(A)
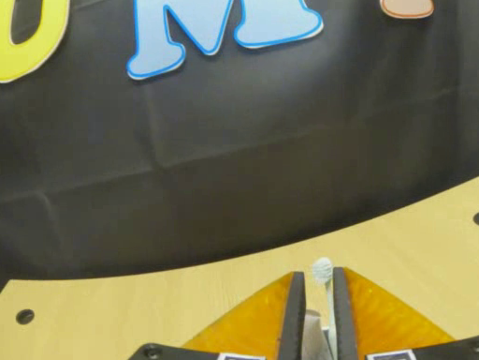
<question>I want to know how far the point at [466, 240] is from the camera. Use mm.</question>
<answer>361 millimeters.</answer>
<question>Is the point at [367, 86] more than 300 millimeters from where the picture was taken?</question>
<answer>Yes.</answer>
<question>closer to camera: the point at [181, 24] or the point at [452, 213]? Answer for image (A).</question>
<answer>The point at [452, 213].</answer>
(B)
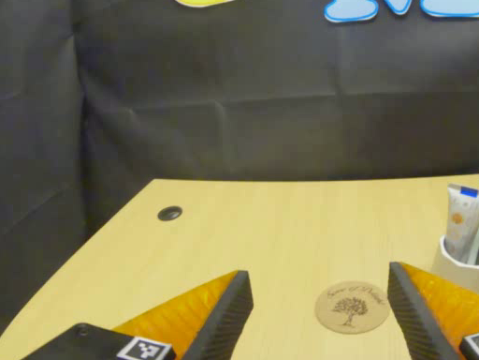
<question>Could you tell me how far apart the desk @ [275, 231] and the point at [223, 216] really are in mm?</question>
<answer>111 millimeters.</answer>
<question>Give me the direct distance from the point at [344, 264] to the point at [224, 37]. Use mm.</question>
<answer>666 millimeters.</answer>
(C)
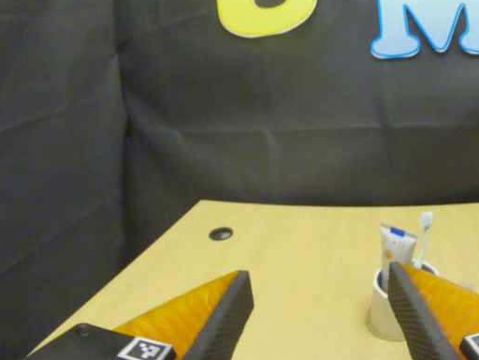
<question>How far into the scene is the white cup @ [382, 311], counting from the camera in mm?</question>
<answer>306 millimeters.</answer>
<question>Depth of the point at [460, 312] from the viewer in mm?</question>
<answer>80 millimeters.</answer>
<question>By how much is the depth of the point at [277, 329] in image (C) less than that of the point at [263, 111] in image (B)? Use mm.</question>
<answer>377 millimeters.</answer>
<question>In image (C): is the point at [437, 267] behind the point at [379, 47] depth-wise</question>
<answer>No.</answer>
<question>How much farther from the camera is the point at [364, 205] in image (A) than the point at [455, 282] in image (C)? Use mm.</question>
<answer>263 millimeters.</answer>
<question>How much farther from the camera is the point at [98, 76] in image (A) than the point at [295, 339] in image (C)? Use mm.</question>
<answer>202 millimeters.</answer>
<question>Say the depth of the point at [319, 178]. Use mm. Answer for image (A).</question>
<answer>599 millimeters.</answer>
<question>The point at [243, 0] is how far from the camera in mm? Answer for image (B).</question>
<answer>641 millimeters.</answer>
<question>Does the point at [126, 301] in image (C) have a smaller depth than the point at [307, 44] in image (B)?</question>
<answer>Yes.</answer>
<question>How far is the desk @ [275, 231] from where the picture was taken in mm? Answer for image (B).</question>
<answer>497 millimeters.</answer>
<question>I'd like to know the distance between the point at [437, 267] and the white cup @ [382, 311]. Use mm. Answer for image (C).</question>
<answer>177 millimeters.</answer>
